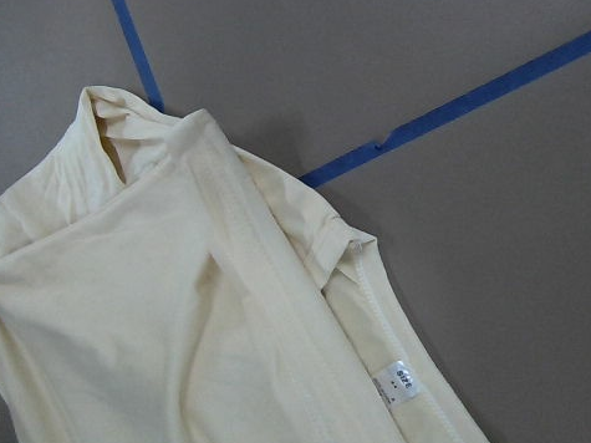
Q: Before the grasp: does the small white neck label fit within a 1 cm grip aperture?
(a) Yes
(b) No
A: (b)
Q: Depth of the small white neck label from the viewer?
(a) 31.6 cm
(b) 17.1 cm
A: (a)
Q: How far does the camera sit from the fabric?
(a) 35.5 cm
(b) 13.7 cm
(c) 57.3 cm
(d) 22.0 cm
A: (a)
